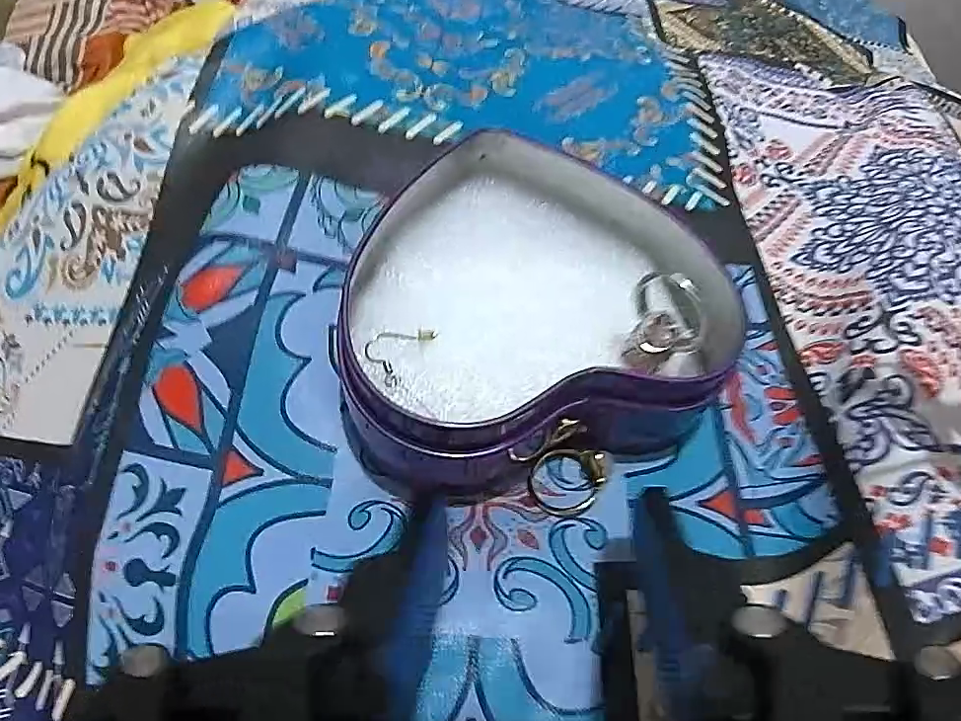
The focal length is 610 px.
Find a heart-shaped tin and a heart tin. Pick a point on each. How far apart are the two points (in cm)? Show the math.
Heart-shaped tin: pixel (523, 409), depth ~ 12.7 cm
Heart tin: pixel (444, 429), depth ~ 12.0 cm
Offset across the image ~ 1.6 cm
Depth offset = 12.7 - 12.0 = 0.7 cm
Straight-line distance = sqrt(offset across the image**2 + depth offset**2) = sqrt(1.6**2 + 0.7**2) = 1.7 cm
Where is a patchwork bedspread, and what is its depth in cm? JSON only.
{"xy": [444, 113], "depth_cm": 21.2}
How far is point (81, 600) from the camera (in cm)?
10.8
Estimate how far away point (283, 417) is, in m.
0.144
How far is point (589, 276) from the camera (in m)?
0.161
